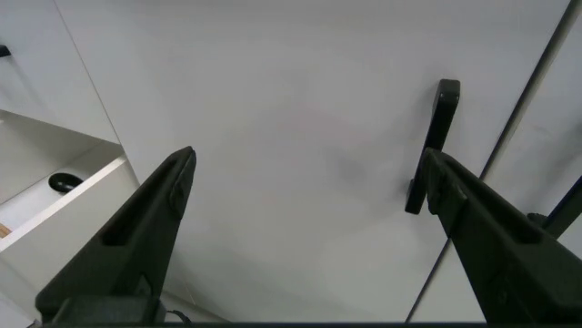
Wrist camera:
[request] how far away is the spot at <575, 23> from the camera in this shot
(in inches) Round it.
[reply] It's roughly 5 in from the lens.
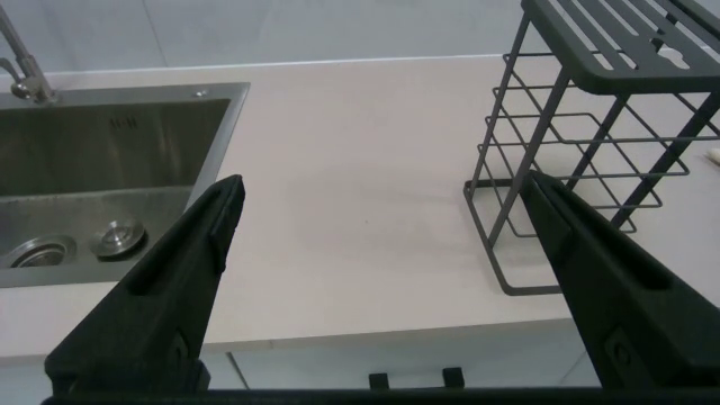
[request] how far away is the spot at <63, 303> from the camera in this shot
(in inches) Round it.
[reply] It's roughly 13 in from the lens.
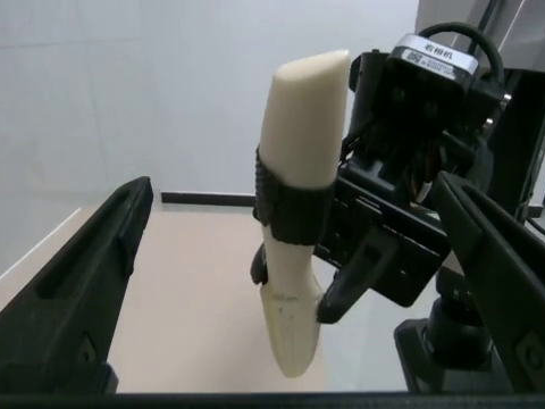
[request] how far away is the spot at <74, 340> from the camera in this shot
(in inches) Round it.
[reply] It's roughly 3 in from the lens.
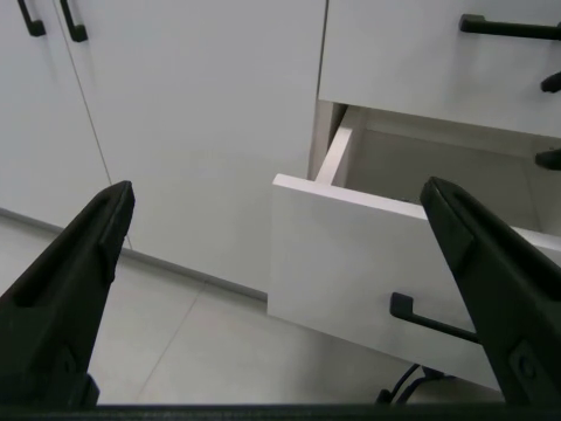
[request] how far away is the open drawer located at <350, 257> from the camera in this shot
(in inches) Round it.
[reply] It's roughly 15 in from the lens.
